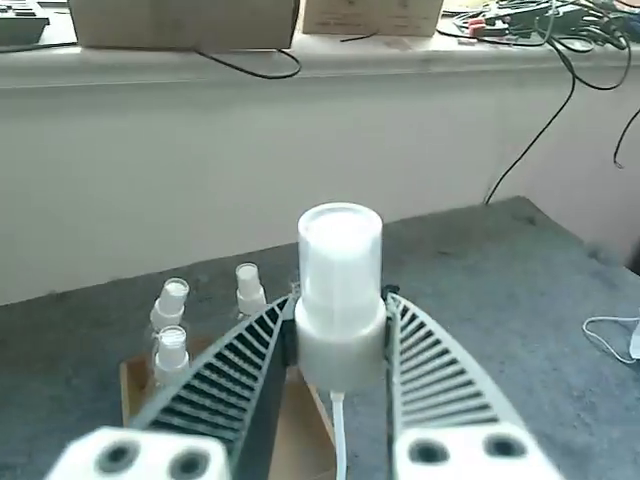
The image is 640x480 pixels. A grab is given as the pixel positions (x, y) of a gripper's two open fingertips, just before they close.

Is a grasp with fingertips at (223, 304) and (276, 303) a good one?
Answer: Yes

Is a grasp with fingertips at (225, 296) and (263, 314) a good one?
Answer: Yes

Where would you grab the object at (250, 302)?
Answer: [[231, 287], [267, 314]]

